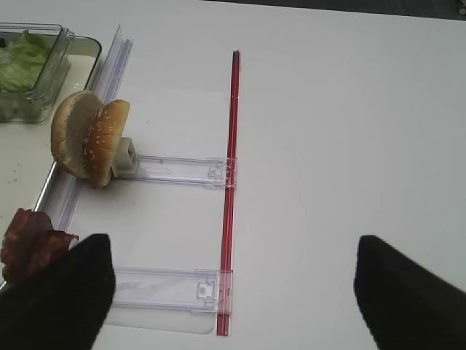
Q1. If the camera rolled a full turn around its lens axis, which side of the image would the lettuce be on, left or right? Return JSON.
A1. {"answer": "left"}

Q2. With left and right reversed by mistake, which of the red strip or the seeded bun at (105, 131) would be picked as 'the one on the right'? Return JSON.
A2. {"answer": "the seeded bun"}

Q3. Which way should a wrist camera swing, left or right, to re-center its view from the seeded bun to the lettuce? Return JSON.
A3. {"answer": "left"}

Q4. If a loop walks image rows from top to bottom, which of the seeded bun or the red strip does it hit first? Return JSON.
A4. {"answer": "the seeded bun"}

